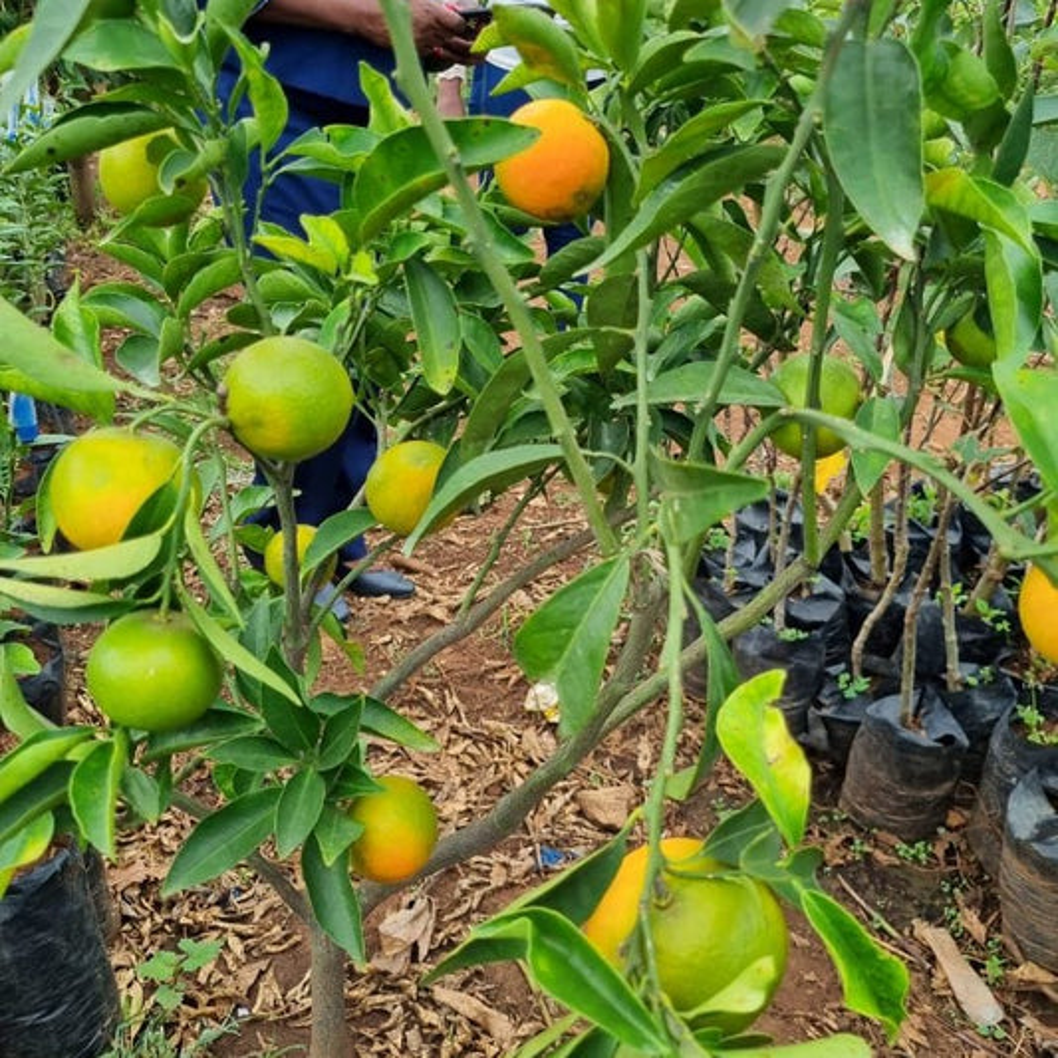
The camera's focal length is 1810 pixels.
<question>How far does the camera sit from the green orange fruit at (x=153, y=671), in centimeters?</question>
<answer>82.3cm</answer>
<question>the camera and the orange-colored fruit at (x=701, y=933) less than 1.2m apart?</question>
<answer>yes</answer>
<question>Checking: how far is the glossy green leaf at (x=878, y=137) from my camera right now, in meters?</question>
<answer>0.729m</answer>
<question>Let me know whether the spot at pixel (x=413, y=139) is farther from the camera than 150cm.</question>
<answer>no</answer>
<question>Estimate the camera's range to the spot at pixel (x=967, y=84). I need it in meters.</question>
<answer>0.820m</answer>
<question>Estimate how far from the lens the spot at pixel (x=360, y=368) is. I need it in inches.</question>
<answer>41.1in</answer>
